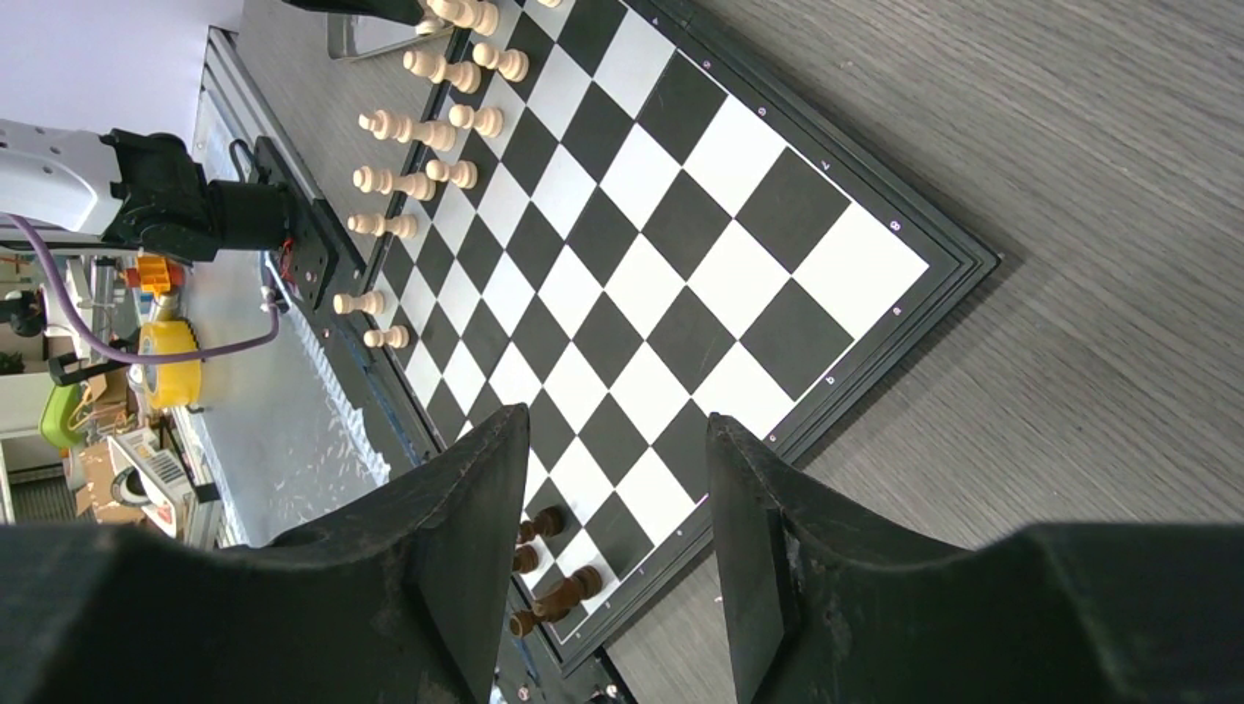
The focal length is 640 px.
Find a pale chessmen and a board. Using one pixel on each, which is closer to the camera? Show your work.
Pale chessmen: pixel (499, 59), depth ≈ 32.7 cm
Board: pixel (684, 264), depth ≈ 27.9 cm
Compare the depths: 27.9 < 32.7
Closer: board
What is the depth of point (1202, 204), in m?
0.180
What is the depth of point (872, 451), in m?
0.251
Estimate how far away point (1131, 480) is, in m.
0.196
